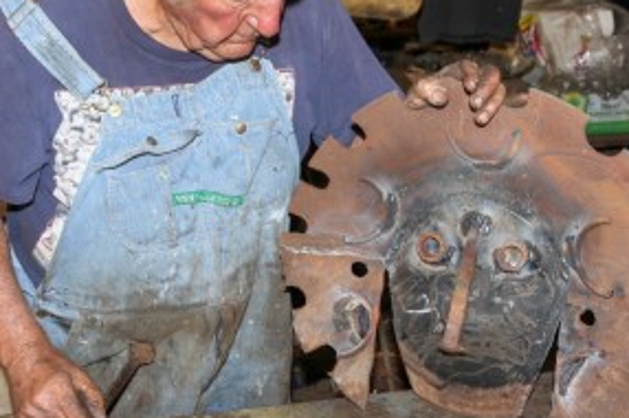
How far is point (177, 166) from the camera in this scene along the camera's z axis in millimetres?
1776

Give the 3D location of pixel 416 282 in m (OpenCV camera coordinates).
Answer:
(0.19, 0.14, 1.55)

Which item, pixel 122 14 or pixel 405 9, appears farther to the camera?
pixel 405 9

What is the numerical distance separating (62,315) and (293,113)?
2.19ft

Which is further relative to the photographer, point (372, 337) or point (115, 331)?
point (115, 331)

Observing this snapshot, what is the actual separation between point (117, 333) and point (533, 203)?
0.94m

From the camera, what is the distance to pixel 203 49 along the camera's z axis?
1.71m

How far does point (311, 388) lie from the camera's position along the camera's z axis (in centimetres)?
284

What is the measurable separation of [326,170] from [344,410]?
0.48 meters

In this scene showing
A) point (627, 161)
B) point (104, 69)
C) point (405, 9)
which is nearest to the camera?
point (627, 161)

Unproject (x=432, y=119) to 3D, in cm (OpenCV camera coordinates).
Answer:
(21, -16, 153)

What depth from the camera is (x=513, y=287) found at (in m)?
1.52

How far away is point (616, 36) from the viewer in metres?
4.59

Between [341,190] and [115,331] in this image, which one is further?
[115,331]

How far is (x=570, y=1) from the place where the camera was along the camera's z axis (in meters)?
4.79

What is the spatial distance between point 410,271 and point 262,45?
0.62m

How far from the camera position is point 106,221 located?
1.79 meters

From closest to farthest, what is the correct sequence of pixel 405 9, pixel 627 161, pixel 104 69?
pixel 627 161
pixel 104 69
pixel 405 9

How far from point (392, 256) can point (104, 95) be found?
655mm

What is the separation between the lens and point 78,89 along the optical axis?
1682 millimetres

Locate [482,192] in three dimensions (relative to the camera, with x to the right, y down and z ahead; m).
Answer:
(0.31, -0.03, 1.52)

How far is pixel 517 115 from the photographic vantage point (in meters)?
1.48

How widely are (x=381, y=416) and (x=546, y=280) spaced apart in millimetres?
424
